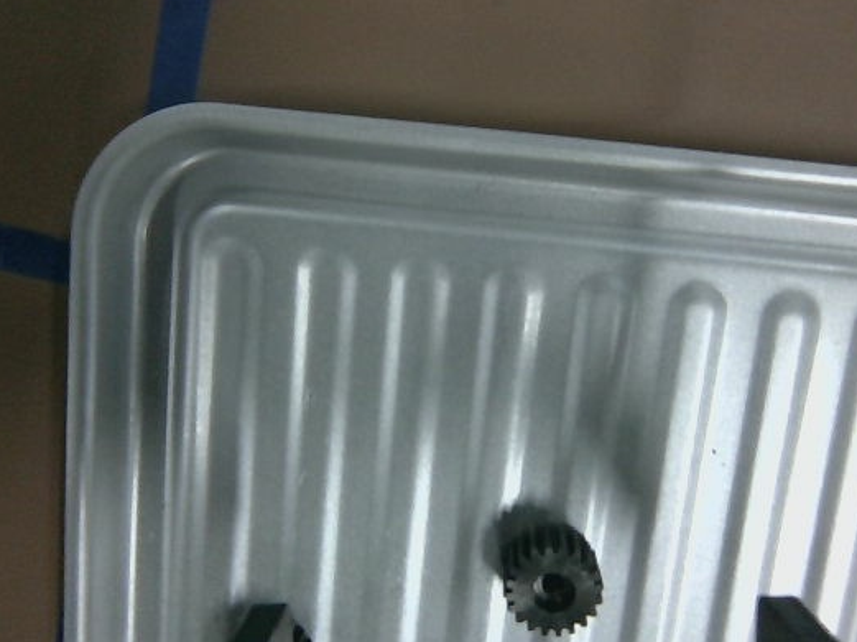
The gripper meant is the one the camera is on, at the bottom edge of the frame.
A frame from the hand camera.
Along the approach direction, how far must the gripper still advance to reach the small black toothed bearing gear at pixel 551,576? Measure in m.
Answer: 0.010 m.
